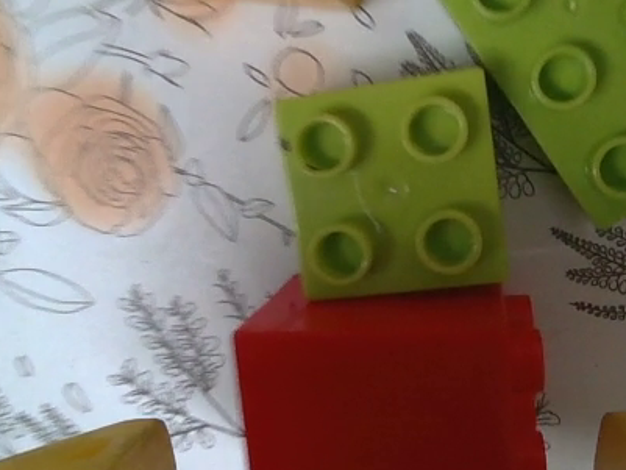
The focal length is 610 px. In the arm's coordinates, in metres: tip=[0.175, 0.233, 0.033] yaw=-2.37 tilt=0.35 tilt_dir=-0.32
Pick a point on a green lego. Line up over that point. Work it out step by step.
Green lego: pixel (389, 161)
Going straight down, the gripper lands at: (385, 444)
Gap right in the picture: about 0.002 m
Gap up in the picture: about 0.043 m
Picture right, in the arm's axes = (cos(yaw), sin(yaw)) = (cos(-2.37), sin(-2.37)) = (-0.717, -0.697)
Picture up, in the arm's axes = (-sin(yaw), cos(yaw)) = (0.697, -0.717)
Move = gap right * picture right + gap up * picture up = 0.002 * (-0.717, -0.697) + 0.043 * (0.697, -0.717) = (0.029, -0.032) m
Target = tip + move = (0.175, 0.233) + (0.029, -0.032) = (0.204, 0.201) m
Length of the move = sqrt(0.029^2 + (-0.032)^2) = 0.043 m
Lined up before the move (within 0.02 m)? 0.043 >= 0.02, so no
